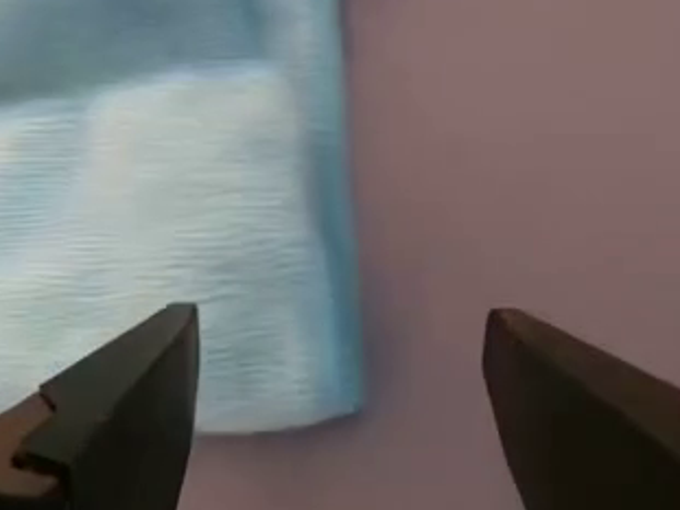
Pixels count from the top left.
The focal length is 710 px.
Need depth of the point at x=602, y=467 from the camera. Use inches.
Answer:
approx. 3.1 inches
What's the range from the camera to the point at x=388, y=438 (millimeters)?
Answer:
approx. 146 millimeters
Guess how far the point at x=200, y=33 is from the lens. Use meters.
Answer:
approx. 0.165 meters
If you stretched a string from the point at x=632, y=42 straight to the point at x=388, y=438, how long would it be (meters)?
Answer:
approx. 0.092 meters
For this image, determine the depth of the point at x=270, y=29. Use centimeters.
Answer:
approx. 16.2 centimeters
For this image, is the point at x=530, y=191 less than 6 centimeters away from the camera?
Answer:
no
